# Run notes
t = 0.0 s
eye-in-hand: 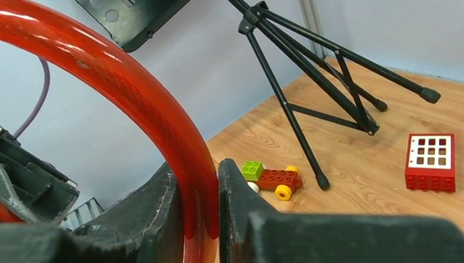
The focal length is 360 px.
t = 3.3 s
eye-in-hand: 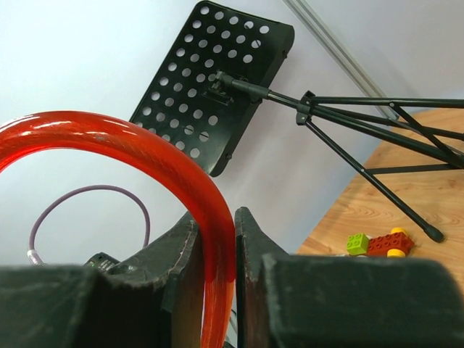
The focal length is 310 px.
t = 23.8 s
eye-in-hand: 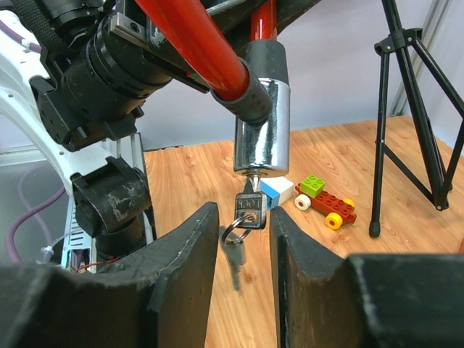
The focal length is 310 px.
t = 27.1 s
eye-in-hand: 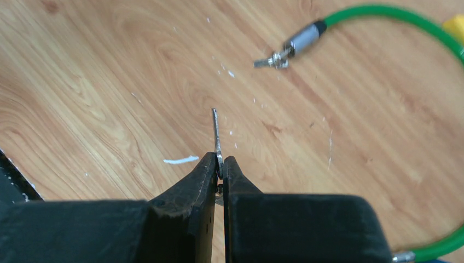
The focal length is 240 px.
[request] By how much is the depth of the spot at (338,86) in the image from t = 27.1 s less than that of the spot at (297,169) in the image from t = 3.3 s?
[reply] 22.8 inches
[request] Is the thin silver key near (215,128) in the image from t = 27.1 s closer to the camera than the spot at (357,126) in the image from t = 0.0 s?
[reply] yes
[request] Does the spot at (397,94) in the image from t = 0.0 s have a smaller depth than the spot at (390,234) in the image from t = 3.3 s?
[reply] no
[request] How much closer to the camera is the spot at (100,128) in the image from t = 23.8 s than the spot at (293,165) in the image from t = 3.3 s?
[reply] 22.1 inches
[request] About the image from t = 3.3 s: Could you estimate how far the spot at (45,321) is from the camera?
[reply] 1.2 inches
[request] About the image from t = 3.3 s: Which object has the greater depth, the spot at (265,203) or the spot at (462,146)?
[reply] the spot at (265,203)
